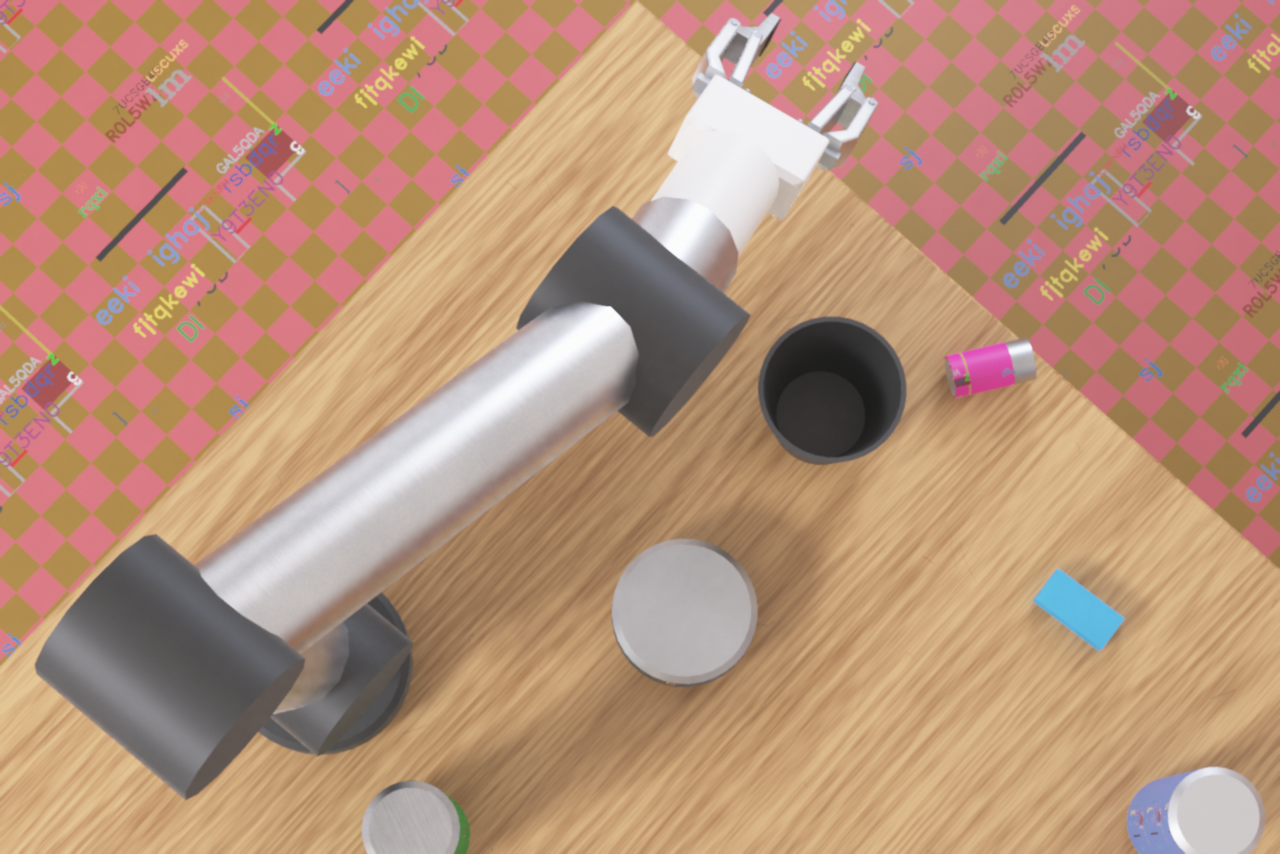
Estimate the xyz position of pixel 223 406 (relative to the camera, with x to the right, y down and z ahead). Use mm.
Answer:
(-338, -17, 2359)

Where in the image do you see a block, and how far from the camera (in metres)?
(1078, 609), 1.718 metres

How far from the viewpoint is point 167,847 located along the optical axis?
66.95 inches

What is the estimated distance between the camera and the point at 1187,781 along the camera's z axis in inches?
62.33

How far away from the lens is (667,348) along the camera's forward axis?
145.0 centimetres

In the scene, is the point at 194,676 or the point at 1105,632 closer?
the point at 194,676

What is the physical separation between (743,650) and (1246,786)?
0.298 meters

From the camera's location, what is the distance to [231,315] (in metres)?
2.371

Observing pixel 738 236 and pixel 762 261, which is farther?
pixel 762 261

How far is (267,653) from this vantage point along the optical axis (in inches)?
50.62

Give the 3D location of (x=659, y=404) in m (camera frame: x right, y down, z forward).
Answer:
(0.010, -0.011, 1.458)

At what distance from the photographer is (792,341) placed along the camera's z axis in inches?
65.95

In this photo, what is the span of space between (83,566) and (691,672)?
0.806 m

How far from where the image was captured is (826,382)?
1.747 meters

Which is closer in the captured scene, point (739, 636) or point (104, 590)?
point (104, 590)

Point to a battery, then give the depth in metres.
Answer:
(990,367), 1.727 metres

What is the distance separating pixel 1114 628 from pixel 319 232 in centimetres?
90.4

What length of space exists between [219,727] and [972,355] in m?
0.626

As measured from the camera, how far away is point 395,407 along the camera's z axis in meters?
1.745
